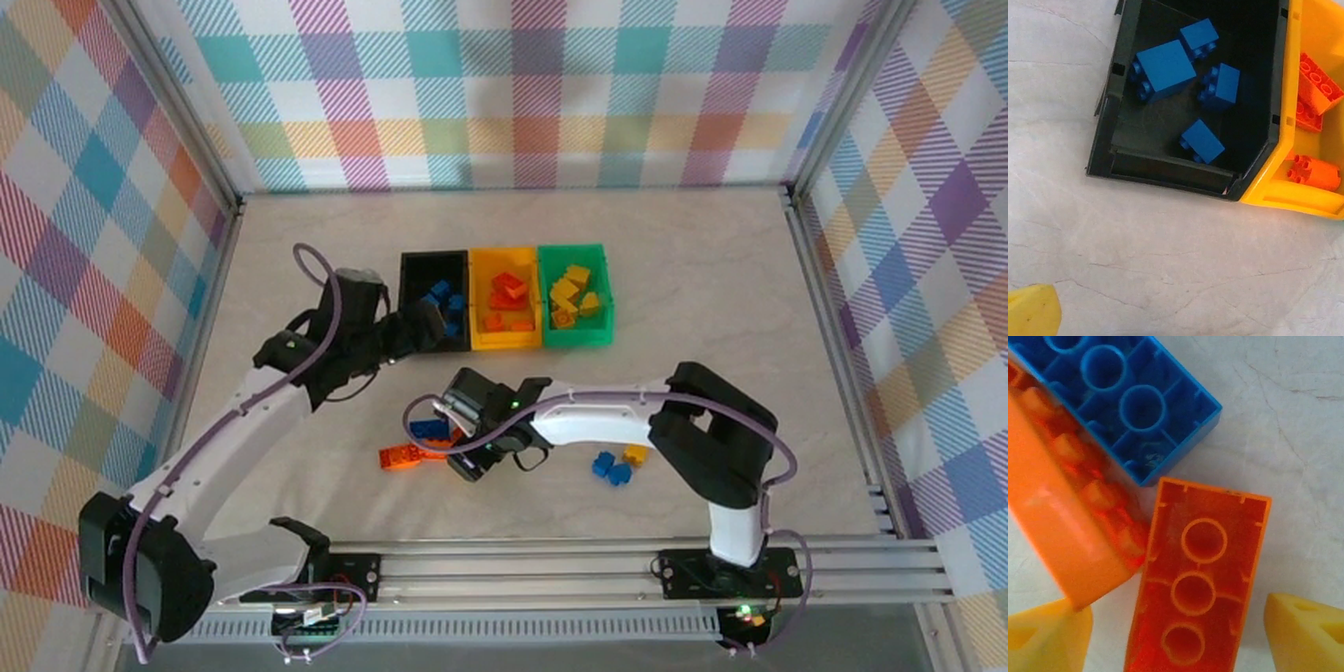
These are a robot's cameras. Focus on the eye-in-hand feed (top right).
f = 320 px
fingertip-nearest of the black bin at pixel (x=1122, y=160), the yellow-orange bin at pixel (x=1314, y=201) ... the black bin
